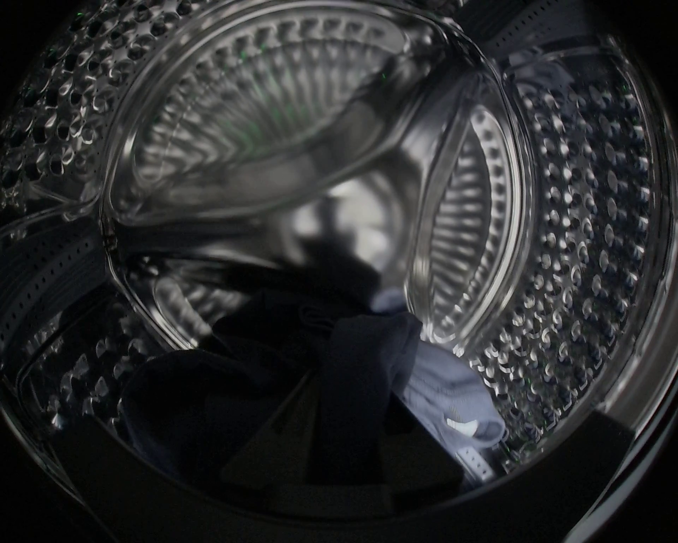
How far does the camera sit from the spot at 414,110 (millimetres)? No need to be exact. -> 98 mm or so.
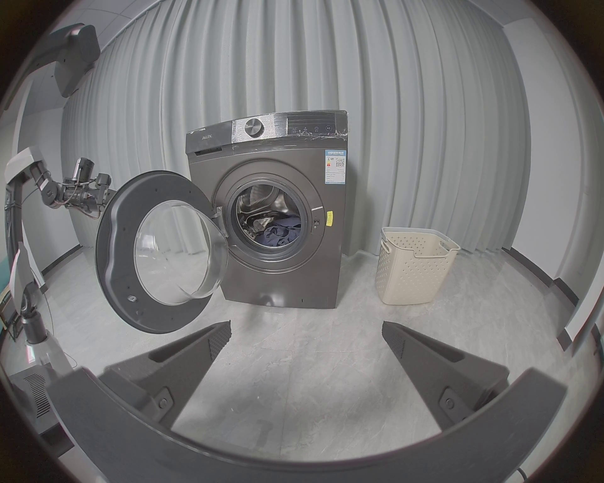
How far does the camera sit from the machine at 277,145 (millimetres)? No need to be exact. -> 478 mm or so.
